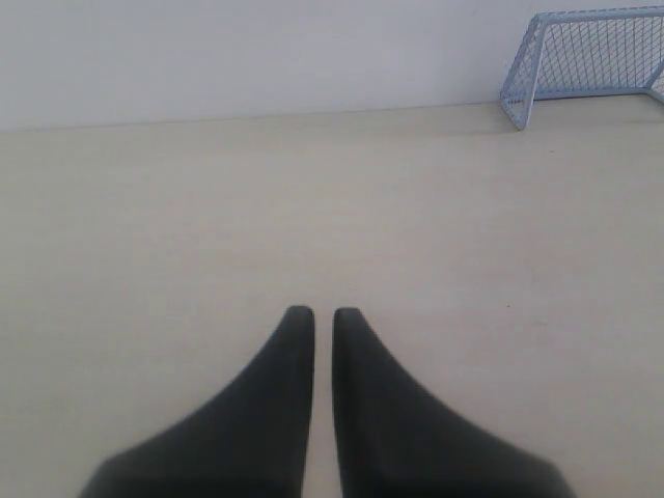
From the camera, how far is pixel (x=392, y=330)? Reply in plain English. -> The depth is 35.6 cm.
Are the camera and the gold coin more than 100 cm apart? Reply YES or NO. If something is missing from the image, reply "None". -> None
What is the depth value of the goal? Reply in plain English. If something is missing from the image, reply "None". -> That's 60.6 cm.
what is distance of pixel (x=238, y=31) to the camera
Reply in plain English. -> Around 61.6 cm.
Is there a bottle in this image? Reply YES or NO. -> NO.
